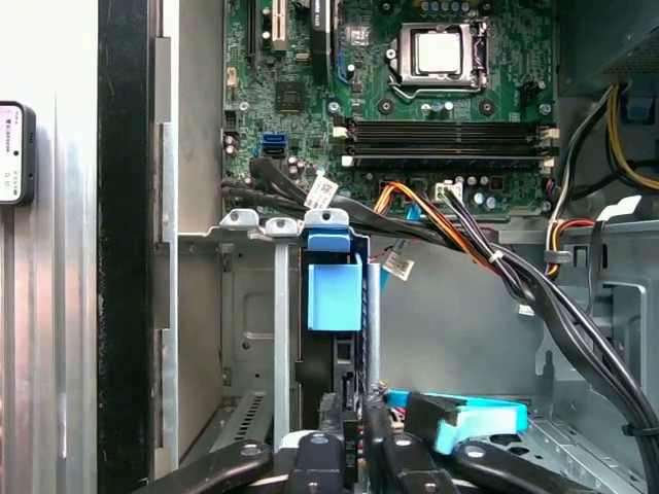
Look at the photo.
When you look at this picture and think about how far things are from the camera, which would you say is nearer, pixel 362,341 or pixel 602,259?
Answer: Pixel 362,341
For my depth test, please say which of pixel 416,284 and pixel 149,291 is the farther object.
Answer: Pixel 416,284
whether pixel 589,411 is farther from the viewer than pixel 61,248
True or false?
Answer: False
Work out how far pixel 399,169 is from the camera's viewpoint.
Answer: 29.3 cm
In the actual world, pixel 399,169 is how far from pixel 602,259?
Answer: 14.1 cm
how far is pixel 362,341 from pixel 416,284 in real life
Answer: 16.0 cm
